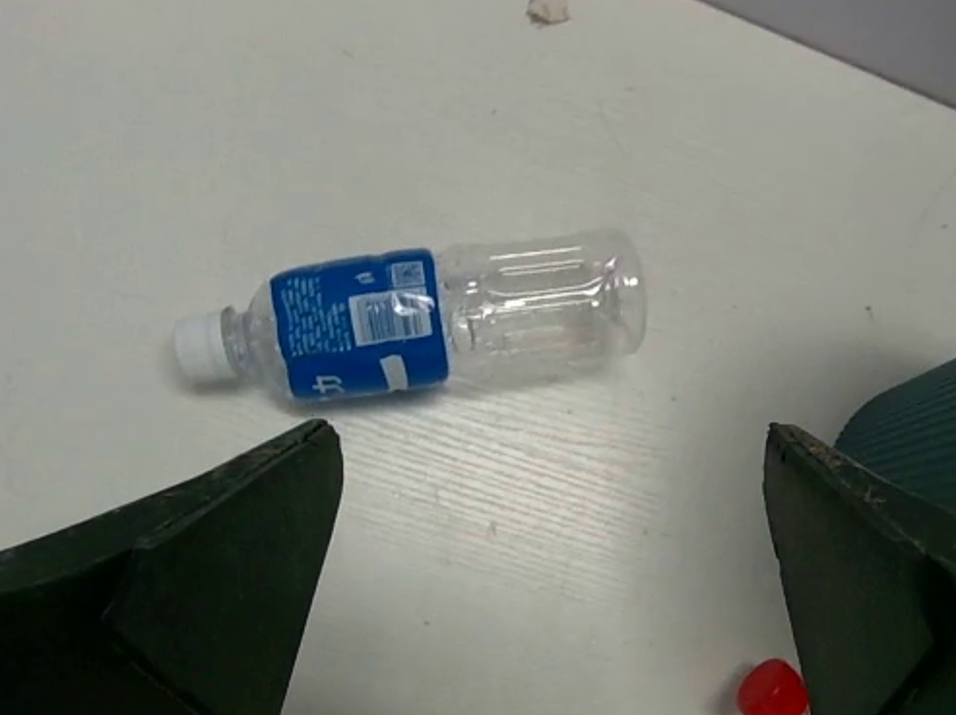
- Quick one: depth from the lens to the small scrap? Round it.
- 46 cm
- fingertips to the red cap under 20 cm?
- no
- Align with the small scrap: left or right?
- left
